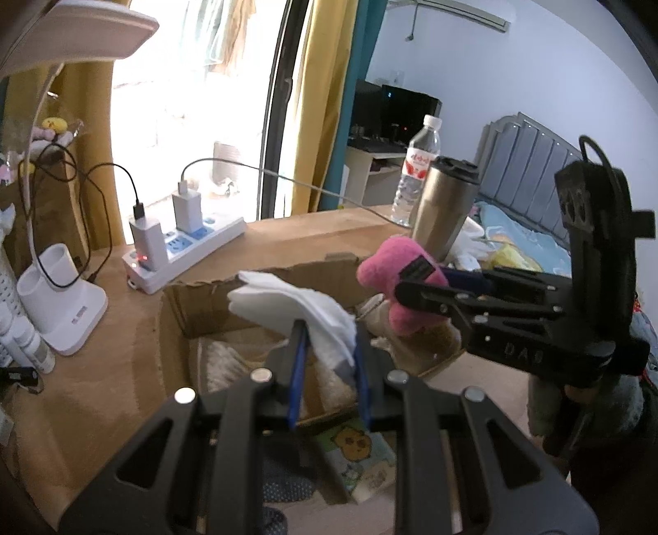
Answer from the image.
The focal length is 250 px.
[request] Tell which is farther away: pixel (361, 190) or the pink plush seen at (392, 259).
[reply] pixel (361, 190)
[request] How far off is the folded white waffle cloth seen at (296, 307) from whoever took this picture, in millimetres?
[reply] 119 mm
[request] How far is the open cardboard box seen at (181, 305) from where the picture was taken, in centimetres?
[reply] 18.8 cm
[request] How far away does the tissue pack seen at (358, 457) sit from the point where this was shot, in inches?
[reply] 5.5 in
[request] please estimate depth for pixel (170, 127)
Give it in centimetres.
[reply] 126.6 cm
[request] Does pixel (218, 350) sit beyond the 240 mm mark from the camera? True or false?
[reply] false
